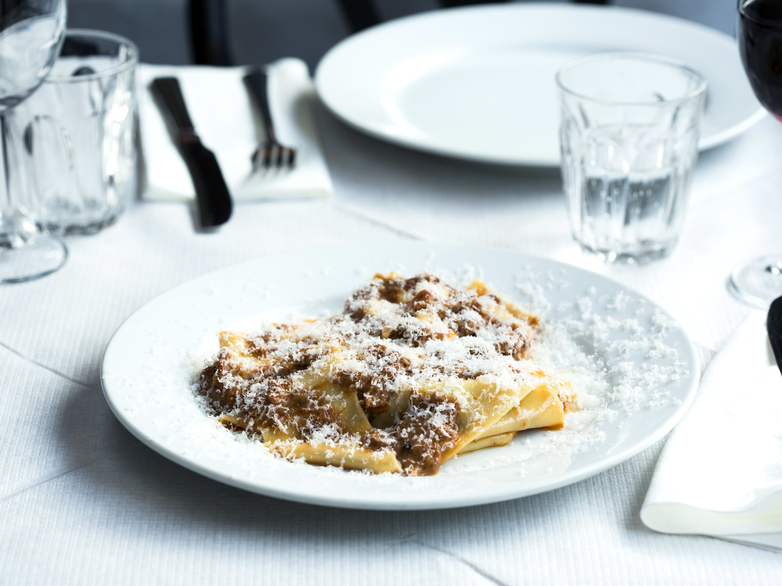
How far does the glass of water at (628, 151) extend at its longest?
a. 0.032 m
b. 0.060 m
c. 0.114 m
c
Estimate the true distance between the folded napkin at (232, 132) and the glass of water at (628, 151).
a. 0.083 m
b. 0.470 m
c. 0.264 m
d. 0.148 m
c
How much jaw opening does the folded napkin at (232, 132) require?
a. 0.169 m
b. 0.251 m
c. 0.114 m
c
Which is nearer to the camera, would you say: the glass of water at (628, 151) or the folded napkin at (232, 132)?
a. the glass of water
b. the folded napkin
a
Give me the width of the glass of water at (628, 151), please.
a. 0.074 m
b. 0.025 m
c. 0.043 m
a
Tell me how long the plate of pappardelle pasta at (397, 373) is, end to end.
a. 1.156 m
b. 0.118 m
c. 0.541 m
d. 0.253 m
d
